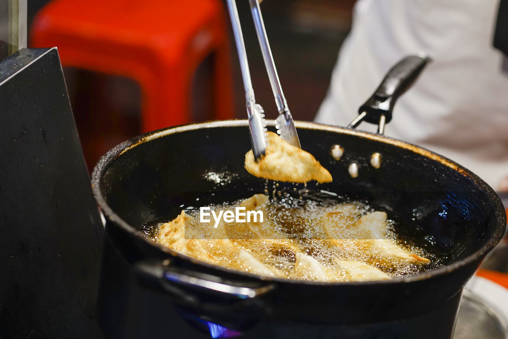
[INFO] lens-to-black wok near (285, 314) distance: 61.2 centimeters
